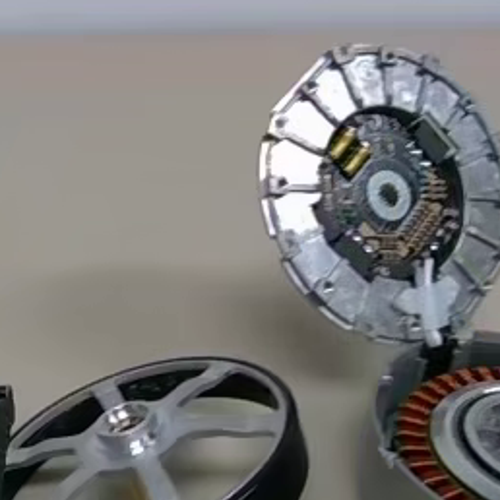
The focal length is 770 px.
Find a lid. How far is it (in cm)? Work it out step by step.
Location: (386, 190)
Edge pixels: (287, 95), (485, 294)
Size in pixels = √((485 - 287)² + (294 - 95)²) = 281 px
Physical size ≈ 8.6 cm
Depth = focal length · physical size / size in pixels = 770 · 8.6 / 281 = 23.6 cm
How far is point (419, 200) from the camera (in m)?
0.239
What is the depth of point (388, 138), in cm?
23.6
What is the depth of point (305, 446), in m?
0.191
